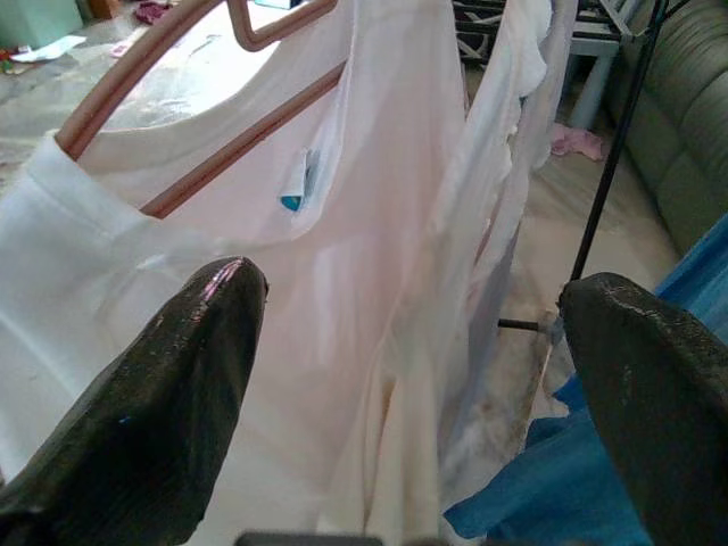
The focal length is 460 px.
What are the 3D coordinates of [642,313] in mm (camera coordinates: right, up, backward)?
(45, -7, -76)

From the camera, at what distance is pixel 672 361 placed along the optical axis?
0.224ft

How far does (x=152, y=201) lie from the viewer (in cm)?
19.6

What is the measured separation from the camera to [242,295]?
0.288 feet

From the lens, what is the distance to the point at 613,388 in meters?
0.084

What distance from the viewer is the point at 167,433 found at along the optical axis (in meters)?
0.062

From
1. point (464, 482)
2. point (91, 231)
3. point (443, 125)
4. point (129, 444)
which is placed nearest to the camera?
point (129, 444)

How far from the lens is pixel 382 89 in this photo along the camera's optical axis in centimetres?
30.8

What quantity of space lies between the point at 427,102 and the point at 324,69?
7.3 cm

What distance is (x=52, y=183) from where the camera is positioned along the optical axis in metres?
0.153

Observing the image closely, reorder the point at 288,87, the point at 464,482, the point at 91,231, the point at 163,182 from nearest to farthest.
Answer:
the point at 91,231
the point at 163,182
the point at 288,87
the point at 464,482

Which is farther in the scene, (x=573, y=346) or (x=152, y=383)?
(x=573, y=346)

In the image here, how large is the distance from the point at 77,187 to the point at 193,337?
0.118 metres

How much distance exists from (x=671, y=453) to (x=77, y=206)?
17.5cm

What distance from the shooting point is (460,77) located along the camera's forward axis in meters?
0.314

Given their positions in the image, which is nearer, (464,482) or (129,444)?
(129,444)

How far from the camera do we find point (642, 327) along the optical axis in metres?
0.074

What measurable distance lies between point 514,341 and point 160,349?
93.3cm

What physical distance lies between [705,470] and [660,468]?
1.1 cm

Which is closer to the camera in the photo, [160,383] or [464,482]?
[160,383]

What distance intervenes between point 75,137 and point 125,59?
3.3 cm

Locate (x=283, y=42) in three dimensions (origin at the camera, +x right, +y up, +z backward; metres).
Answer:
(-0.045, 0.126, -0.260)

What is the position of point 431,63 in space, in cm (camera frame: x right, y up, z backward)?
(4.5, 13.5, -30.6)
